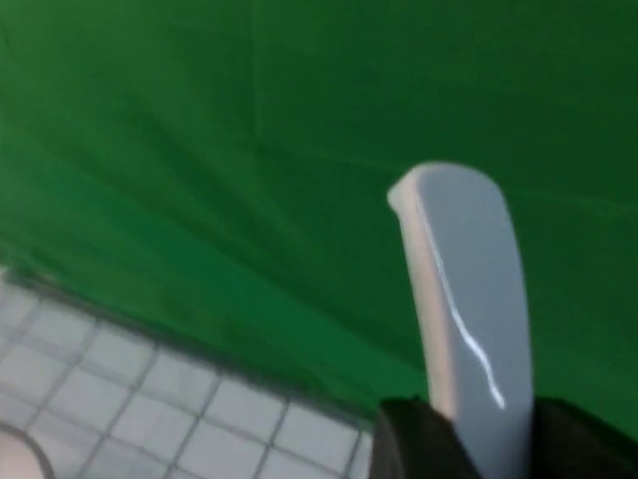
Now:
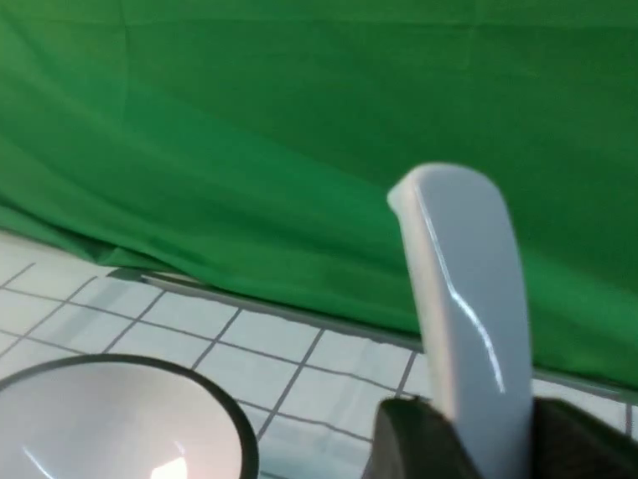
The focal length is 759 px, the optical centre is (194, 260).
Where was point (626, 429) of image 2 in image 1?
[356, 458]
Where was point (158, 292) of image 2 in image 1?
[36, 300]
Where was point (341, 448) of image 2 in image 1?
[144, 470]
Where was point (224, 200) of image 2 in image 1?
[88, 239]
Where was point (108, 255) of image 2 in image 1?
[3, 260]
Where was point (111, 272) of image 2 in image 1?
[2, 273]
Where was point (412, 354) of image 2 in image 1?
[217, 381]
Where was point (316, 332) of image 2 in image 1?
[151, 356]
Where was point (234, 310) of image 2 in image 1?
[92, 327]
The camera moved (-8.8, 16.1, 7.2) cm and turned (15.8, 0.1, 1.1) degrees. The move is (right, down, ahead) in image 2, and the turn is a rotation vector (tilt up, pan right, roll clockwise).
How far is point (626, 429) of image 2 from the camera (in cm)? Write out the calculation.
In image 1: (356, 458)
Lens distortion: small
Without the rotation = (356, 458) rotated by (-15.8, -0.1, -1.1) degrees = (381, 702)
Disparity in y = 702 − 429 = 273 px
Pixels from centre = 702 − 260 = 442 px
Depth = (focal length × move down − pixels from centre × move ahead) ÷ disparity = (759 × 16.1 − 442 × 7.2) ÷ 273 = (12219.9 − 3182.4) ÷ 273 = 9037.5 ÷ 273 = 33.1 cm
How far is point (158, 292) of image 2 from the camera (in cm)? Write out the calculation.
In image 1: (36, 300)
Lens distortion: small
Without the rotation = (36, 300) rotated by (-15.8, -0.1, -1.1) degrees = (29, 522)
Disparity in y = 522 − 292 = 230 px
Pixels from centre = 522 − 260 = 262 px
Depth = (focal length × move down − pixels from centre × move ahead) ÷ disparity = (759 × 16.1 − 262 × 7.2) ÷ 230 = (12219.9 − 1886.4) ÷ 230 = 10333.5 ÷ 230 = 44.9 cm
